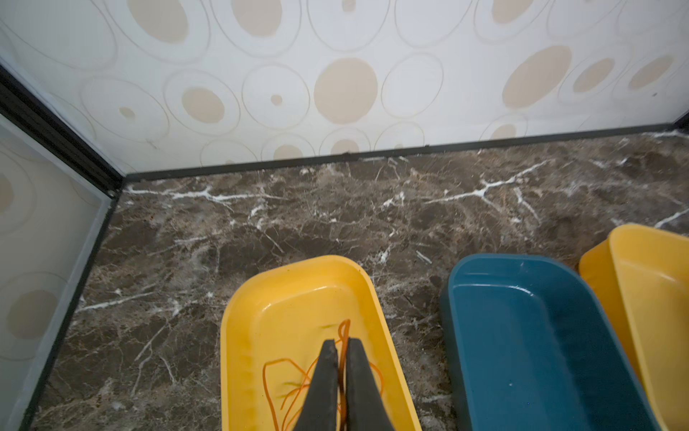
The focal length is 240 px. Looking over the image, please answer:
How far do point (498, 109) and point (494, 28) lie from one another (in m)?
0.152

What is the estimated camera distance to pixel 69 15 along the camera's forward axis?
0.267 m

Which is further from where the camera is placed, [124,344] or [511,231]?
[511,231]

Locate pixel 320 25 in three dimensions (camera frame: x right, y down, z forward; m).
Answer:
(-0.027, -0.228, 0.310)

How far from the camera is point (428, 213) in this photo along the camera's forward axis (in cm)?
39.0

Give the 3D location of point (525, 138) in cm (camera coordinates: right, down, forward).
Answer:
(38.4, -15.0, 50.2)

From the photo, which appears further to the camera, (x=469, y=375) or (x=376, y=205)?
(x=376, y=205)

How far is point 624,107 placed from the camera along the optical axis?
48.9cm

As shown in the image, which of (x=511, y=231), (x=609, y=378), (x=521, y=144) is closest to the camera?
(x=609, y=378)

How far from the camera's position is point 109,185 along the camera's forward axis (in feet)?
1.394

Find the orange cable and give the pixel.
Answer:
(343, 328)

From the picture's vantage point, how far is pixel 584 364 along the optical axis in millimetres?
265

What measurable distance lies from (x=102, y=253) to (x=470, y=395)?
492mm

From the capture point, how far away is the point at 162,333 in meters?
0.299

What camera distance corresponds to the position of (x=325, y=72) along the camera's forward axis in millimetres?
358

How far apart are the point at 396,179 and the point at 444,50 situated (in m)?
0.191

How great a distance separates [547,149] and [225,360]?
0.612 m

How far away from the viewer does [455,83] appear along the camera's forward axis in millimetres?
402
